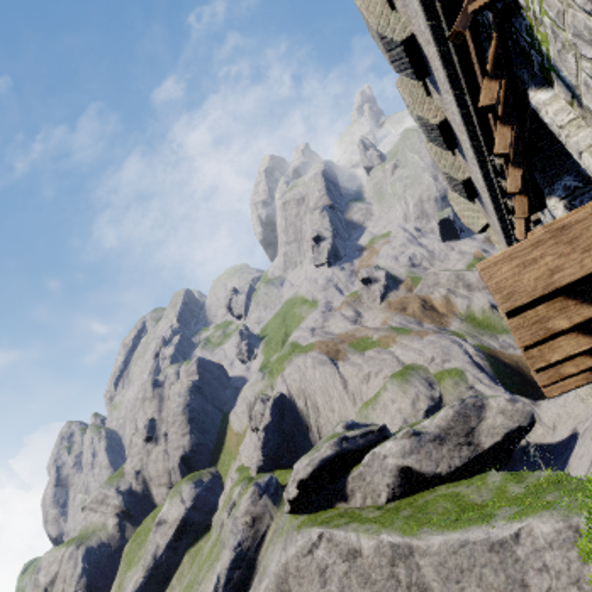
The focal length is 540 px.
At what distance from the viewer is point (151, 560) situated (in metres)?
64.3

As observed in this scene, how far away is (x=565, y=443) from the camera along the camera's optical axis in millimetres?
48050

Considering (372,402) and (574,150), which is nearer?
(574,150)

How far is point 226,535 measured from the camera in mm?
51509

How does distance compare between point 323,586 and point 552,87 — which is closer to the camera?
point 552,87

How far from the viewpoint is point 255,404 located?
73481 mm

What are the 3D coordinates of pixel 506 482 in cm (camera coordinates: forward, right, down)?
(3729, 1278, 1175)

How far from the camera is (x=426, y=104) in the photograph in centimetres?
1362

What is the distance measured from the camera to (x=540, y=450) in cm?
5001

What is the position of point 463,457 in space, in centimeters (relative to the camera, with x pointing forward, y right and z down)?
(4226, 1165, 1165)

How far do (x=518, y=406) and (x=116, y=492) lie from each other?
56.0 m

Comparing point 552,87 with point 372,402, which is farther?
point 372,402

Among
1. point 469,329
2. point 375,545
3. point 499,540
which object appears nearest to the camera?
point 499,540

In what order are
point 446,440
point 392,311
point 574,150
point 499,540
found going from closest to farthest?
point 574,150 < point 499,540 < point 446,440 < point 392,311

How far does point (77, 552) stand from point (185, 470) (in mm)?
17868

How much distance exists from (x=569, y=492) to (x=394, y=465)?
37.7 ft

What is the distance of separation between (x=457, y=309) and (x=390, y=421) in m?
29.5

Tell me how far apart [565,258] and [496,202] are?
9.53 m

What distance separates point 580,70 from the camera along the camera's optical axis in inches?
236

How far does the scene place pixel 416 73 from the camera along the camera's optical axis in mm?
11676

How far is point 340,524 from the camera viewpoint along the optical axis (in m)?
38.8

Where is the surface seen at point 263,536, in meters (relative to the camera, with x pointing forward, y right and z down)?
(52.49, -3.53, 22.98)

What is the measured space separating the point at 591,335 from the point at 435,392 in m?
52.1
